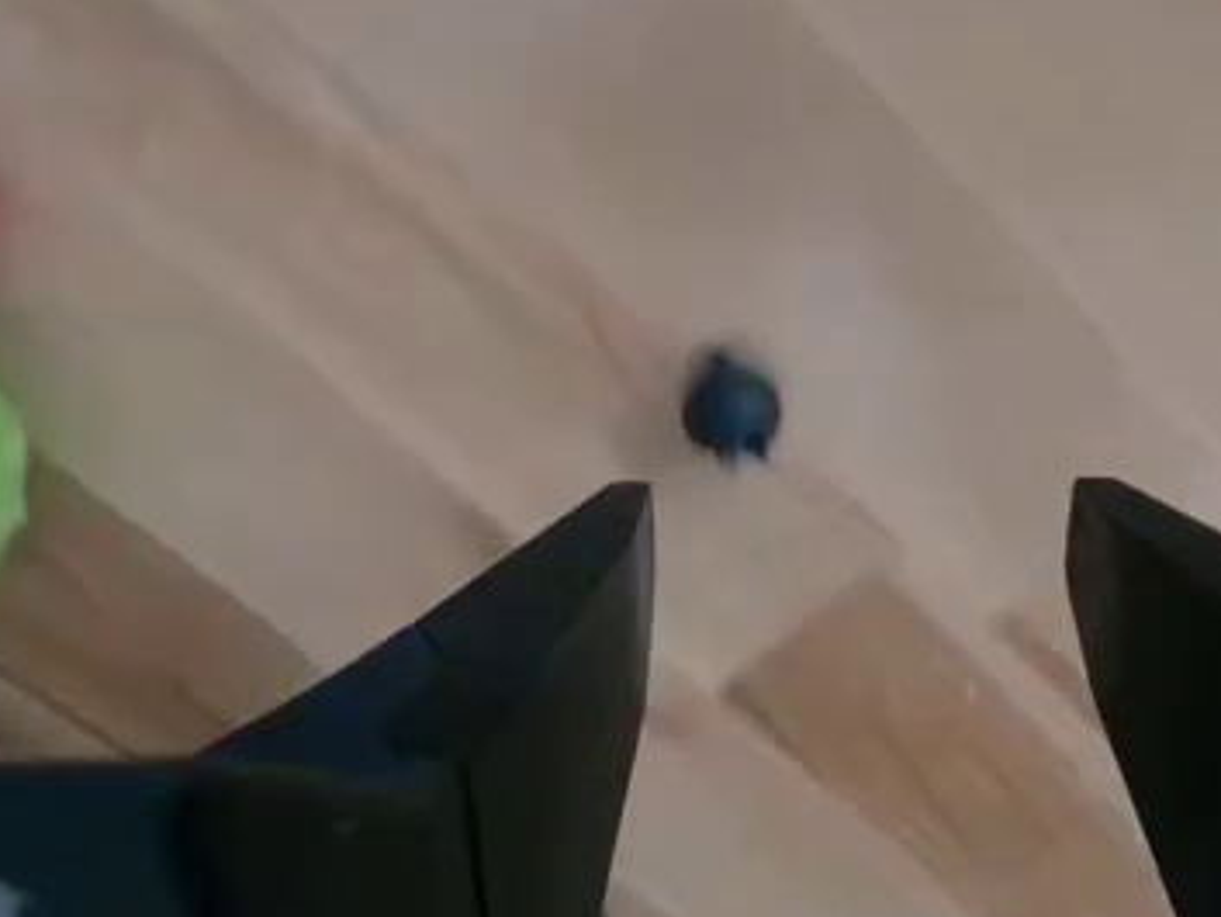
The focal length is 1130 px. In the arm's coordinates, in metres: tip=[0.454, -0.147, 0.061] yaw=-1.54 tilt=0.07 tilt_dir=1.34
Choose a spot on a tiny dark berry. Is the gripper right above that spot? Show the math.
Tiny dark berry: at (731, 406)
Spot straight below the gripper: (866, 325)
Offset right in the picture ≈ -0.020 m
Offset up in the picture ≈ -0.011 m
Picture right, in the arm's axes = (cos(yaw), sin(yaw)) = (cos(-1.54), sin(-1.54)) = (0.031, -1.000)
Picture up, in the arm's axes = (-sin(yaw), cos(yaw)) = (1.000, 0.031)
Move = offset right × picture right + offset up × picture up = -0.020 × (0.031, -1.000) + (-0.011) × (1.000, 0.031) = (-0.012, 0.020) m
New position = tip + move = (0.454, -0.147) + (-0.012, 0.020) = (0.442, -0.127) m
Distance to move = √((-0.012)² + 0.020²) = 0.023 m
Lined up (within 0.02 m)? 0.023 ≥ 0.02, so no
